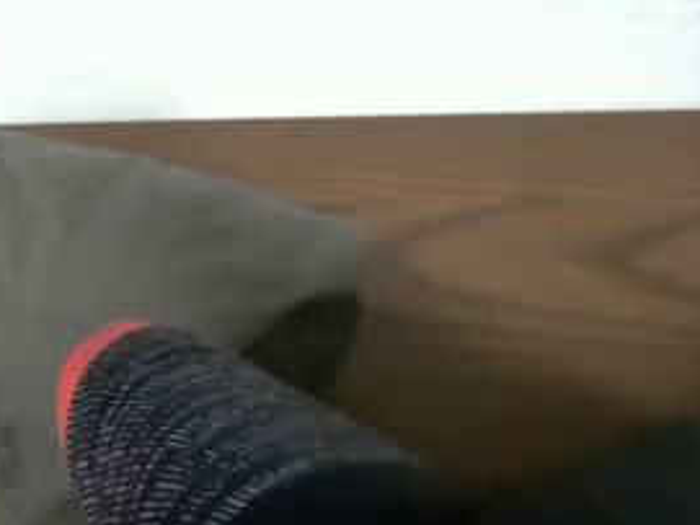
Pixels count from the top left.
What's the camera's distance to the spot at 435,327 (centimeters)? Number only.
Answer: 41.9
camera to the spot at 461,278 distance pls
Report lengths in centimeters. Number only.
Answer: 43.9
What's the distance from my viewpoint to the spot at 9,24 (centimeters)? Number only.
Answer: 43.1
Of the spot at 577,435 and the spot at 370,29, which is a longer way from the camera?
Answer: spot at 370,29
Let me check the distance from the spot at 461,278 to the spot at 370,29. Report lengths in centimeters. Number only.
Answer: 13.7
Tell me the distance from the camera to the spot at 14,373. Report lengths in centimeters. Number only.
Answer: 31.3
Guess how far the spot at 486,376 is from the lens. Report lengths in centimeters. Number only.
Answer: 40.5
